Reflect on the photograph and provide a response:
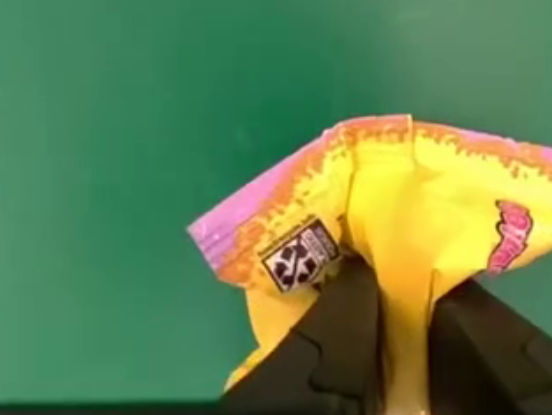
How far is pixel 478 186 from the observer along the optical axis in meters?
0.092

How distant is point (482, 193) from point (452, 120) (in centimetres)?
3.0

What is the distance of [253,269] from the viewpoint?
3.82 inches

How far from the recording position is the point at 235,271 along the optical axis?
0.097 meters

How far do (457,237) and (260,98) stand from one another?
5.2 centimetres

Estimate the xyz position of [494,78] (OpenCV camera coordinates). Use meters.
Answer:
(0.046, -0.027, 0.114)

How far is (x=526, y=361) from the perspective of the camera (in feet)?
0.204

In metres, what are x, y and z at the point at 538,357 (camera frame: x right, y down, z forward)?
(0.030, 0.017, 0.063)

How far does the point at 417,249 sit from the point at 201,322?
0.062m

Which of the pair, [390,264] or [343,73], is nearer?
[390,264]

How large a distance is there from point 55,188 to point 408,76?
3.05 inches

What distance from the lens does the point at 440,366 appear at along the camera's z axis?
8.6 cm

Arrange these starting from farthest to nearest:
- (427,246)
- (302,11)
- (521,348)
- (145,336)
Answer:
1. (145,336)
2. (302,11)
3. (427,246)
4. (521,348)

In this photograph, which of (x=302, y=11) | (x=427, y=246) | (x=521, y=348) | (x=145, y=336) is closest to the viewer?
(x=521, y=348)

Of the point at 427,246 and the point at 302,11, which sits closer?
the point at 427,246

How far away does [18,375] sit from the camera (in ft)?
0.455

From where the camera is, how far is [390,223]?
0.297 feet

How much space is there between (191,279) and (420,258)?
0.060 m

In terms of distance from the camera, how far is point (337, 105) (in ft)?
0.386

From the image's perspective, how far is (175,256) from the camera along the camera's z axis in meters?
0.129

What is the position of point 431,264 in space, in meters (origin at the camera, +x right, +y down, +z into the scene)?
(0.023, 0.008, 0.084)

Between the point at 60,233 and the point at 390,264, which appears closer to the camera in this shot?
the point at 390,264
